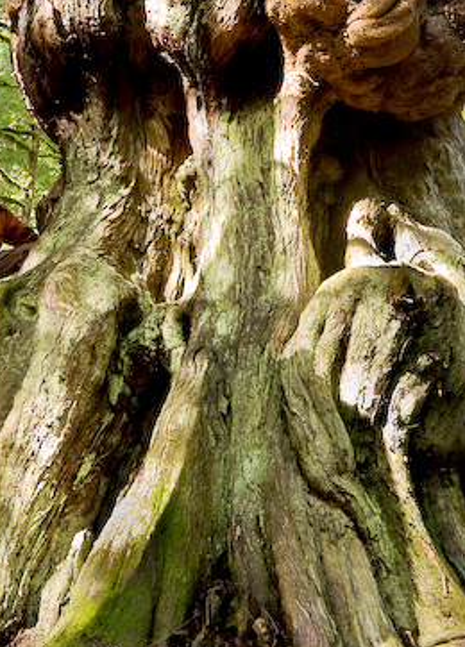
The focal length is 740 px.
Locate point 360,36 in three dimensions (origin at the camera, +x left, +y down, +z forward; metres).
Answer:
(-0.71, -1.60, 3.99)

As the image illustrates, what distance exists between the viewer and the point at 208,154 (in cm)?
463

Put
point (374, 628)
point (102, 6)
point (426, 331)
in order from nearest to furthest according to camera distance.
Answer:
point (374, 628) < point (426, 331) < point (102, 6)

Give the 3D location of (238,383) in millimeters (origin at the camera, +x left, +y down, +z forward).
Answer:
(-32, 289, 3724)

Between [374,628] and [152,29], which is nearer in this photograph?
[374,628]

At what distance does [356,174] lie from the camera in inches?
198

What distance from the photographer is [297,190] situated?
4407mm

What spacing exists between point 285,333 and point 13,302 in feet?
5.04

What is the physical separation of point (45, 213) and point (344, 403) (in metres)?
2.67

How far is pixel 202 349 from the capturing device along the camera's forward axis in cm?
383

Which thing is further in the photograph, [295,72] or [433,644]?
[295,72]

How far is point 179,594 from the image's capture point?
9.87ft

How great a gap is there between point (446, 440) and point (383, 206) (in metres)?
1.59

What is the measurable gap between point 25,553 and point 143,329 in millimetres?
1246

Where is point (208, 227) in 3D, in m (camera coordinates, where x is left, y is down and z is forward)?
(0.14, -0.57, 4.38)

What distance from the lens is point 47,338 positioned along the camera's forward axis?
12.8 ft

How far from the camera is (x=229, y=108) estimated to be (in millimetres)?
4699

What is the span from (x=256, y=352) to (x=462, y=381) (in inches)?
43.4

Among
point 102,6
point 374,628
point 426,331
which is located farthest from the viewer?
point 102,6

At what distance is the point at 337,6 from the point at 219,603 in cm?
306

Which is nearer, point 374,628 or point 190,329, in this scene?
point 374,628

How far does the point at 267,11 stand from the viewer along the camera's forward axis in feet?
13.7

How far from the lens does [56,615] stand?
11.1 feet
